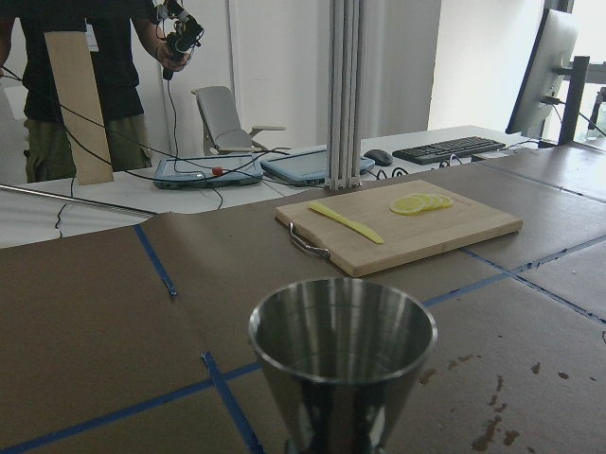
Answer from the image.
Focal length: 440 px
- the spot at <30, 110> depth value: 55.5 inches
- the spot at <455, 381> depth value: 15.8 inches
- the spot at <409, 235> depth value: 25.3 inches
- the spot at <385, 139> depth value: 67.8 inches
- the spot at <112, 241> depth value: 25.8 inches
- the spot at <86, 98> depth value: 45.0 inches
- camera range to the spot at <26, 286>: 21.3 inches
